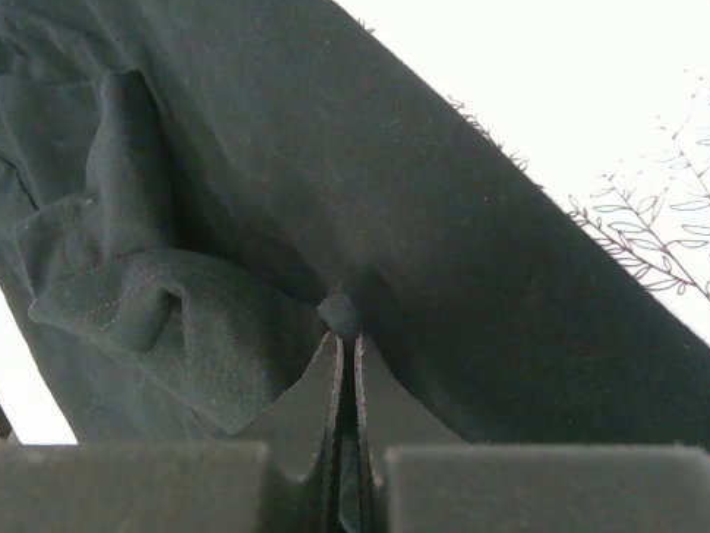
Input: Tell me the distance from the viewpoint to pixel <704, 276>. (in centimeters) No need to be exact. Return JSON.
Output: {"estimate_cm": 11}
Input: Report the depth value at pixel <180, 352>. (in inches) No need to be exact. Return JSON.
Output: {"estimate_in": 7}
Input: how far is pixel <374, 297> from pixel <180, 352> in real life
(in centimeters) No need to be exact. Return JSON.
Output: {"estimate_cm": 6}
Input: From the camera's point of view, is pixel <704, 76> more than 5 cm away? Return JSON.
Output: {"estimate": true}
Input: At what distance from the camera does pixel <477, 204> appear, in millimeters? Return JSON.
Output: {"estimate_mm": 133}
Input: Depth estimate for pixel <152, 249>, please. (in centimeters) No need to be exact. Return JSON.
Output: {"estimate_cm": 18}
